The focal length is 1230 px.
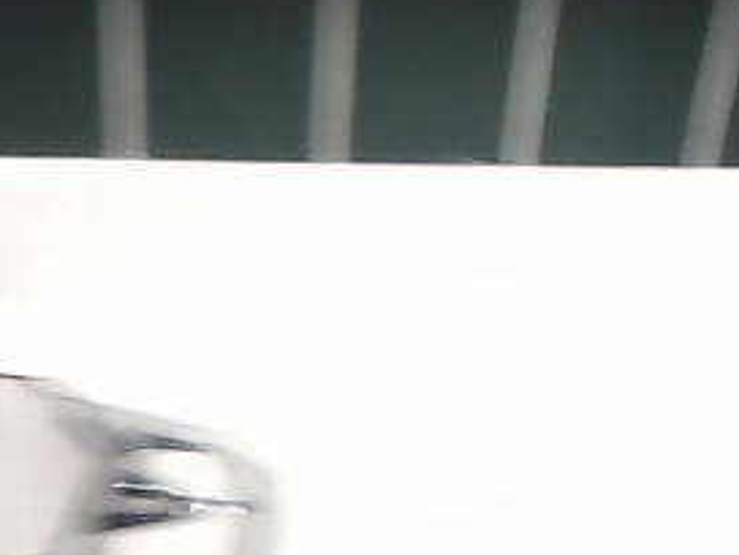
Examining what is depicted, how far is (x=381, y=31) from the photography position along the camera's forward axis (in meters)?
0.473

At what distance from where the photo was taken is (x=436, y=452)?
42.0 centimetres

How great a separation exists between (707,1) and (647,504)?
20.5 centimetres

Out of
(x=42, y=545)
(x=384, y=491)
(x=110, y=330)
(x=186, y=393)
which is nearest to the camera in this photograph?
(x=42, y=545)

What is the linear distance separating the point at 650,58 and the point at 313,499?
226 millimetres

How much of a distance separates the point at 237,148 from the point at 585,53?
5.54 inches

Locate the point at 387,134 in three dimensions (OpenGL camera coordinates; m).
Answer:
(0.007, 0.056, -0.491)

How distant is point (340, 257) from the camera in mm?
500

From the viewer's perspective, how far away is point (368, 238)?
1.634ft

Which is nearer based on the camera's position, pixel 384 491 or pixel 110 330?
pixel 384 491

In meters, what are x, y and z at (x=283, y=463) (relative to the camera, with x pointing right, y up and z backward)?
(-0.028, -0.062, -0.409)

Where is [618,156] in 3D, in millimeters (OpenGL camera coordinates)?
(102, 50, -507)

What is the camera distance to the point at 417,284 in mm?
511

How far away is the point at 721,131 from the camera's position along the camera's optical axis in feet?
1.663

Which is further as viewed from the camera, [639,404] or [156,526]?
[639,404]

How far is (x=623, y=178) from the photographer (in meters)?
0.509

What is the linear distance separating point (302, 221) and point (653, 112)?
14.9 cm

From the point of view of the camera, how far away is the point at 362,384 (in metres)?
0.457

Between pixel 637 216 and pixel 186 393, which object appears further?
pixel 637 216

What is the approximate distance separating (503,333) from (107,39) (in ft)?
0.619

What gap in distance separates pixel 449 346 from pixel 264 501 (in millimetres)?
124

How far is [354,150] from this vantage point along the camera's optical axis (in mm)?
493

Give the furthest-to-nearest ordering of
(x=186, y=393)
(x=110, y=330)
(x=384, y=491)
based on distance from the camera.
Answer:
1. (x=110, y=330)
2. (x=186, y=393)
3. (x=384, y=491)
